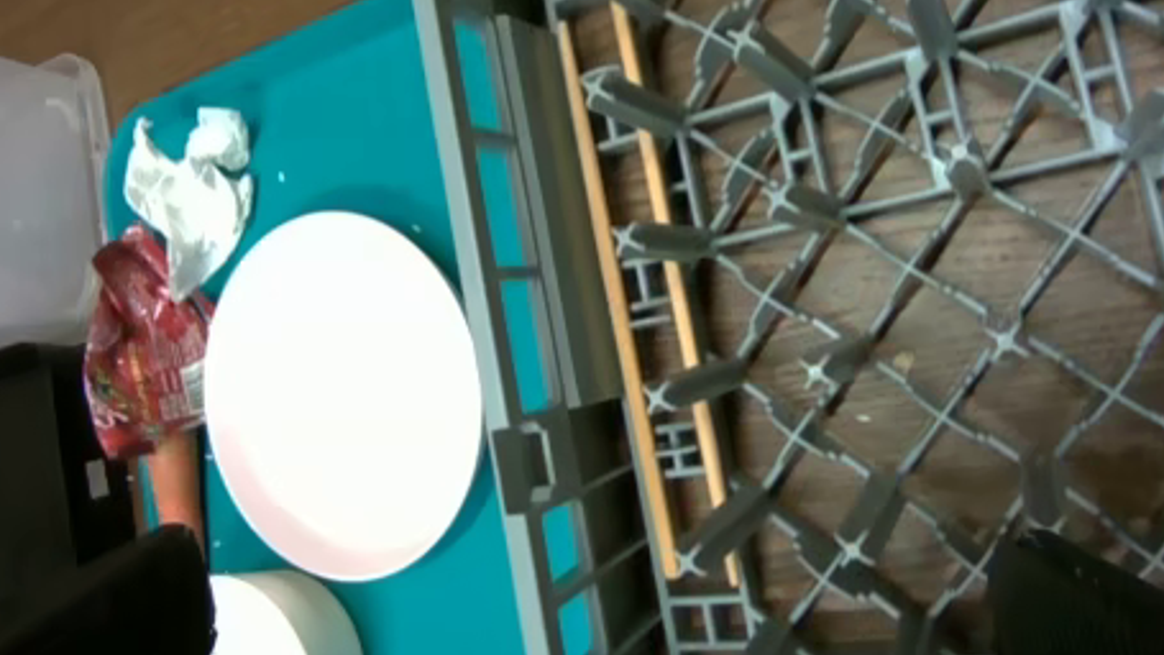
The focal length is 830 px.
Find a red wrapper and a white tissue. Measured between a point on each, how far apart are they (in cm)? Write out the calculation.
Red wrapper: at (144, 344), depth ≈ 48.5 cm
White tissue: at (190, 203), depth ≈ 45.8 cm
Gap across the image ≈ 9.0 cm
Depth gap = 48.5 - 45.8 = 2.7 cm
Total distance = √(gap across the image² + depth gap²) = √(9.0² + 2.7²) = 9.4 cm
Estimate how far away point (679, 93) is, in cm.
35.6
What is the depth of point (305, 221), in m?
0.434
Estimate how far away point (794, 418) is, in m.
0.328
